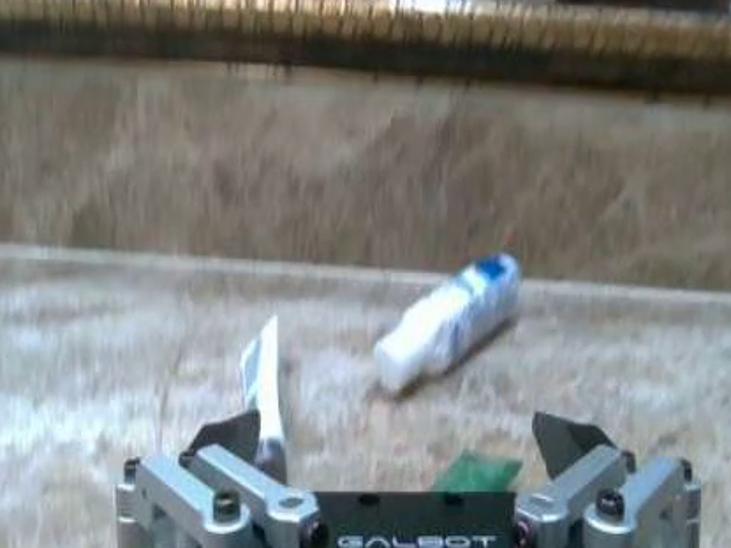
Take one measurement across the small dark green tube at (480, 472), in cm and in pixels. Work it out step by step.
True size ≈ 4.0 cm
Opposite edges: (444, 472), (518, 472)
Apparent size = 518 - 444 = 74 px
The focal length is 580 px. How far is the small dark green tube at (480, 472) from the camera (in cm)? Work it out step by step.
Depth = focal length · true size / apparent size = 580 · 4.0 / 74 = 31.4 cm
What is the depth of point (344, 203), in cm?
48.7
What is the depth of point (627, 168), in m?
0.473
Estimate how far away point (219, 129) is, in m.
0.478
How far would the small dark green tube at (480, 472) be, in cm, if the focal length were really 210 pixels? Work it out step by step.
Depth = focal length · true size / apparent size = 210 · 4.0 / 74 = 11.4 cm
